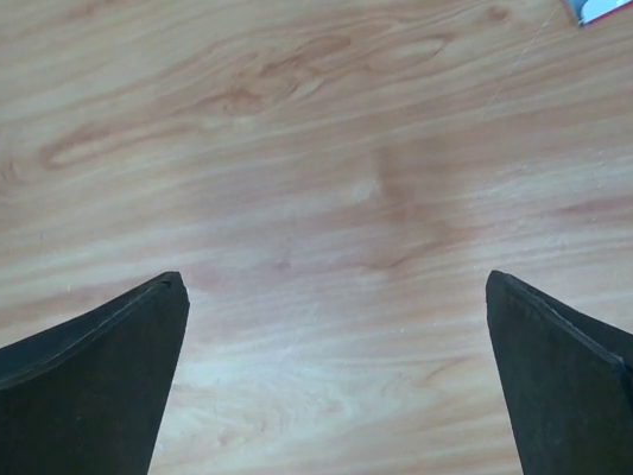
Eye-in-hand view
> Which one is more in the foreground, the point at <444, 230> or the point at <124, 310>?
point at <124, 310>
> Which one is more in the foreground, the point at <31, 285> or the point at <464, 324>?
point at <464, 324>
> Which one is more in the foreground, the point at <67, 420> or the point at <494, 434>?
point at <67, 420>
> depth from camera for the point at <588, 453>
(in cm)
9
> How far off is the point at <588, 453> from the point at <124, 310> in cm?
9
